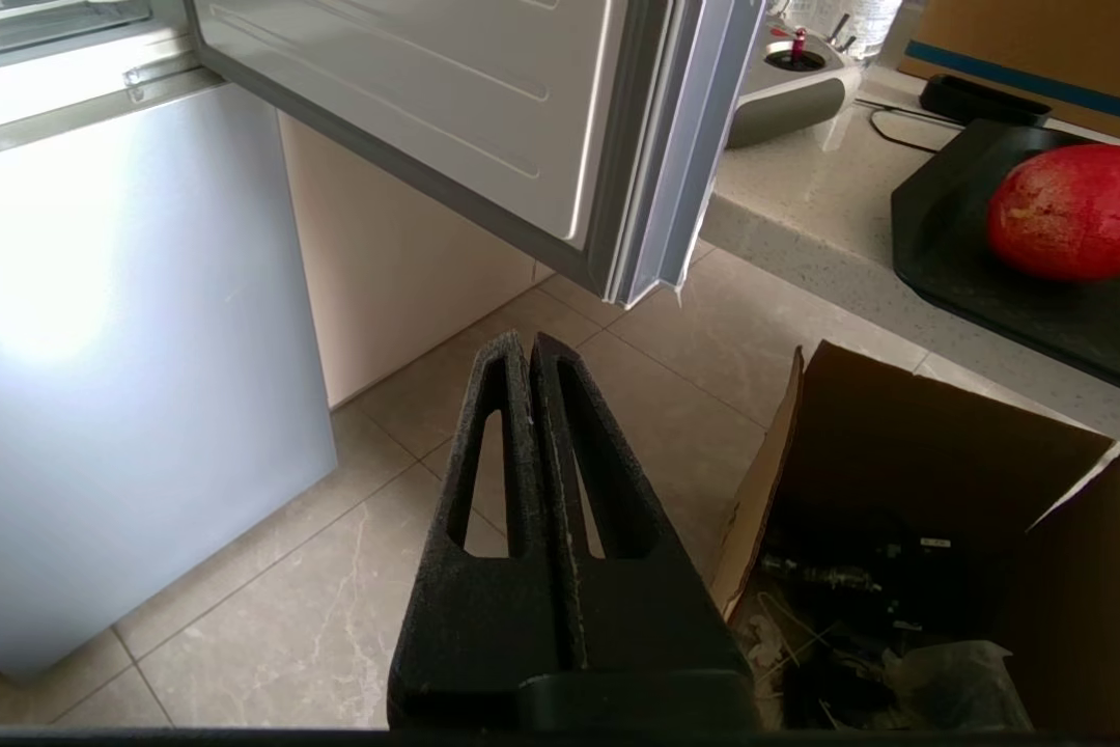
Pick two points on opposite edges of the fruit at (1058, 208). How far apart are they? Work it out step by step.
True span ≈ 8.1 cm
Edges: (1058, 147), (1058, 281)
Span in pixels = 281 - 147 = 134 px
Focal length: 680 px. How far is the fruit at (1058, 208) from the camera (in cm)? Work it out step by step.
Depth = focal length × true span / span in pixels = 680 × 8.1 / 134 = 41.1 cm
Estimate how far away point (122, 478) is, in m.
0.959
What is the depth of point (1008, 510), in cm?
109.6
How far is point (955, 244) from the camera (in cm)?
46.5
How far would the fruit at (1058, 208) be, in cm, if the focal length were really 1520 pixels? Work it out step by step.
Depth = focal length × true span / span in pixels = 1520 × 8.1 / 134 = 91.9 cm
